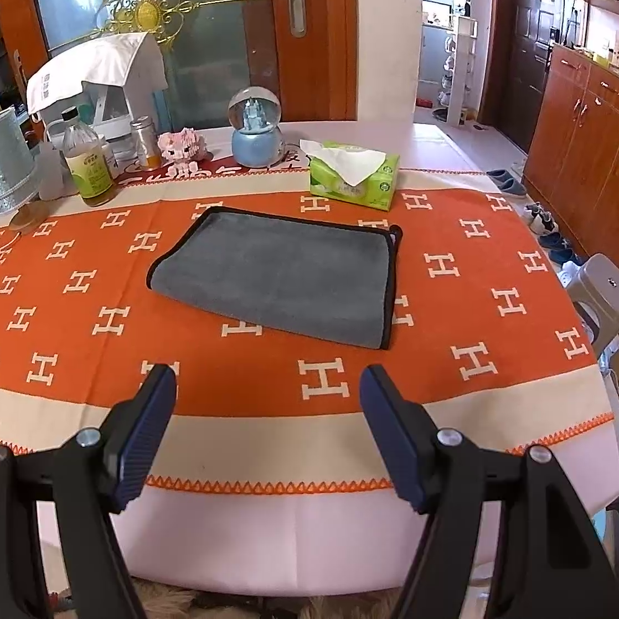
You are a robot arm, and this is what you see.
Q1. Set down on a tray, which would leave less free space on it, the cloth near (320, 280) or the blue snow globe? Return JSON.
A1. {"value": "the cloth"}

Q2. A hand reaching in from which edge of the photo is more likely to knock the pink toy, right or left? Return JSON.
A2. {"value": "left"}

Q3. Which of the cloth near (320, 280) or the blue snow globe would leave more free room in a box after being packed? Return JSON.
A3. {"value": "the blue snow globe"}

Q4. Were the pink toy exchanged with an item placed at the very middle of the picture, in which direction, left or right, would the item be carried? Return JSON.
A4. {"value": "left"}

